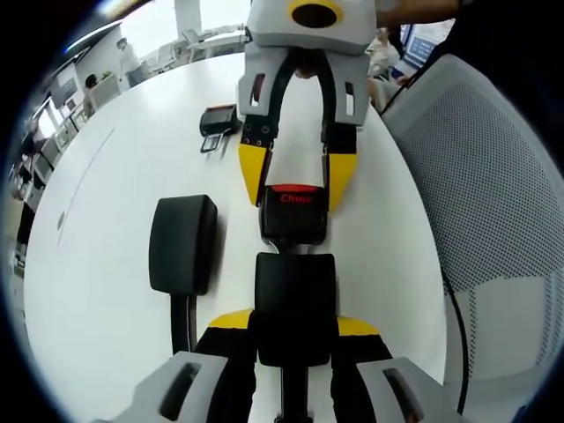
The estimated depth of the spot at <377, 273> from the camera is 14.6 cm.
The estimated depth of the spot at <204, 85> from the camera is 27.7 cm.
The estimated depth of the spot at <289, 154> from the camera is 19.4 cm.
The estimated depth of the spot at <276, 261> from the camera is 10.9 cm.
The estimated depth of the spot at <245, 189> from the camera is 17.2 cm.
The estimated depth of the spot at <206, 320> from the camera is 12.3 cm.
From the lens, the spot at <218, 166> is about 18.3 cm away.
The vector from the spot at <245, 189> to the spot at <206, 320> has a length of 12.1 cm.
